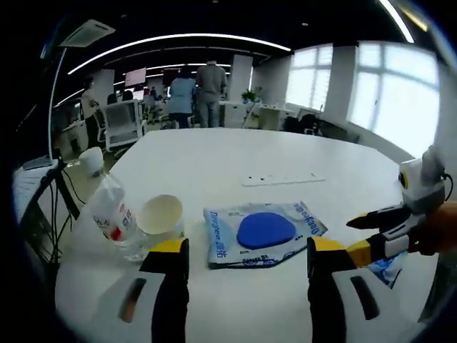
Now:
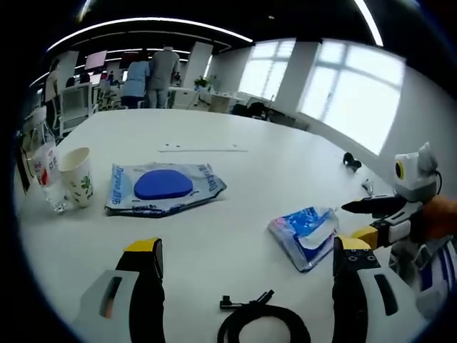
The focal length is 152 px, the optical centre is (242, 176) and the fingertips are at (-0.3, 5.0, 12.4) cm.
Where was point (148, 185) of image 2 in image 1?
[252, 233]
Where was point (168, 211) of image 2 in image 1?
[280, 260]
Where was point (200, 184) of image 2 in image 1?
[302, 228]
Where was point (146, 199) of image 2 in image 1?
[253, 249]
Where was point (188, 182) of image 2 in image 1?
[291, 226]
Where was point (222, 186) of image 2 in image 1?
[323, 228]
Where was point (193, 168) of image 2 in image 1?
[291, 209]
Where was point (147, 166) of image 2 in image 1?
[242, 208]
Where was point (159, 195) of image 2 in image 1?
[267, 244]
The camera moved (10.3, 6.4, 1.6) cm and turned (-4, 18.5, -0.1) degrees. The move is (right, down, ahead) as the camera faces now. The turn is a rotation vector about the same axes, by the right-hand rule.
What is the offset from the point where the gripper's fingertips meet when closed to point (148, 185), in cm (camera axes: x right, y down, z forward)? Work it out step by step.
In image 1: (252, 233)
Lens distortion: too large to triangulate
Estimated depth ~ 23.1 cm
Right of the camera ~ -16.6 cm
Down from the camera ~ 1.6 cm
Offset = (right, down, depth) - fingertips = (-16.6, 1.6, 23.1) - (-0.3, 5.0, 12.4) = (-16.3, -3.4, 10.7) cm
Between the fingers? no
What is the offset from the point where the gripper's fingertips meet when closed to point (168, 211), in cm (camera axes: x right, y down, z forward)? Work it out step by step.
In image 1: (280, 260)
Lens distortion: too large to triangulate
Estimated depth ~ 21.0 cm
Right of the camera ~ -11.5 cm
Down from the camera ~ 5.4 cm
Offset = (right, down, depth) - fingertips = (-11.5, 5.4, 21.0) - (-0.3, 5.0, 12.4) = (-11.2, 0.4, 8.6) cm
Between the fingers? no
